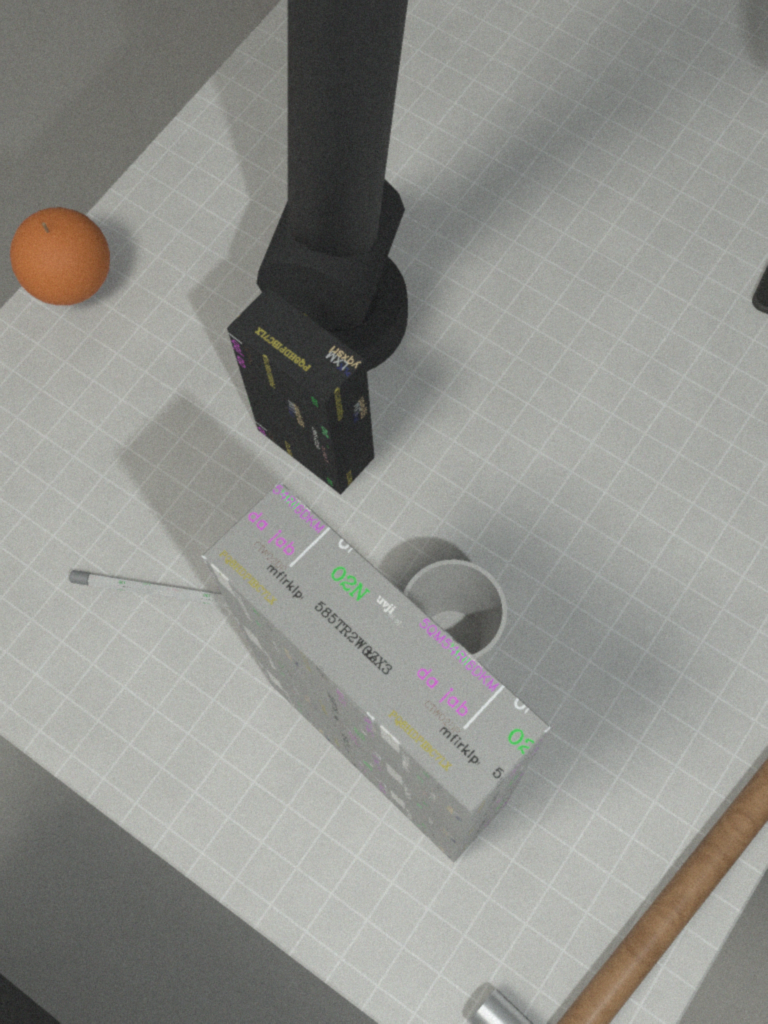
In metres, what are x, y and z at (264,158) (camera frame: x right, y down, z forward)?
(-0.101, -0.300, 1.017)

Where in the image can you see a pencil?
[147,588]

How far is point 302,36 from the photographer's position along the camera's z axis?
626 mm

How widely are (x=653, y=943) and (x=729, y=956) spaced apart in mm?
985

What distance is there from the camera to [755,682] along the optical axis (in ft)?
2.787

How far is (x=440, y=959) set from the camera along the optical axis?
0.791 m

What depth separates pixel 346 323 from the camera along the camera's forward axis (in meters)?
0.867

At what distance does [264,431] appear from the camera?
0.916m

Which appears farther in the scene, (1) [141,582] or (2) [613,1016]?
(1) [141,582]

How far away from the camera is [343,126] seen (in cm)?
68.1

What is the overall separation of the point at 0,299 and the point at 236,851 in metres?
1.463

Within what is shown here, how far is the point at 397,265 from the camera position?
977 millimetres

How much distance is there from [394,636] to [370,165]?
31.6 centimetres

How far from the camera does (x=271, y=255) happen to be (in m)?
0.829

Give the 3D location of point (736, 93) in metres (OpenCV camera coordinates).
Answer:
(0.302, -0.358, 1.027)

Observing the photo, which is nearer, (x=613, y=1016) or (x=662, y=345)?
(x=613, y=1016)

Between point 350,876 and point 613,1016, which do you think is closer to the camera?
point 613,1016

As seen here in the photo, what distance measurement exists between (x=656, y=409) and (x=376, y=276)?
24.6 centimetres
